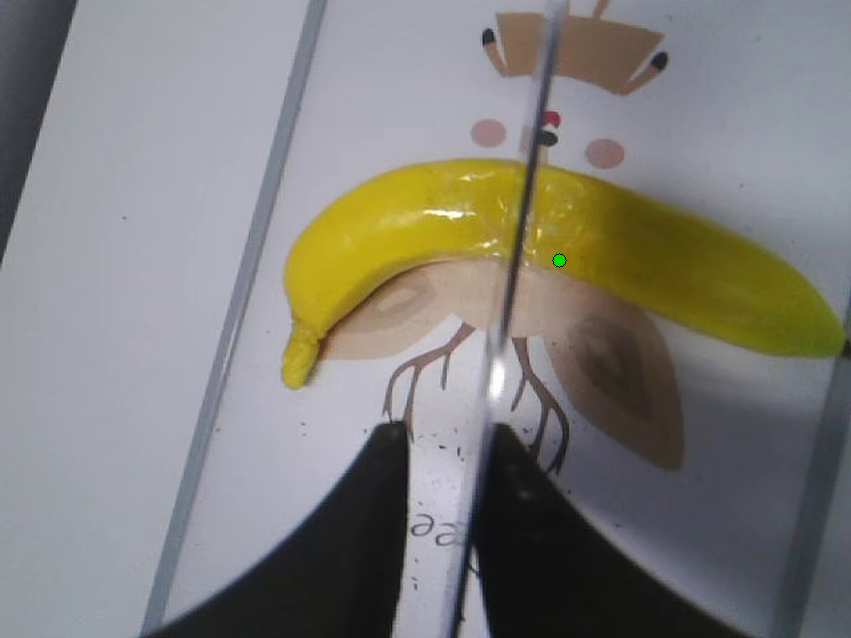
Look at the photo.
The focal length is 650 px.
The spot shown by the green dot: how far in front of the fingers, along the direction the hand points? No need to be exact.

9 cm.

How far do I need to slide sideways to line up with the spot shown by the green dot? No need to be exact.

Right 4 cm.

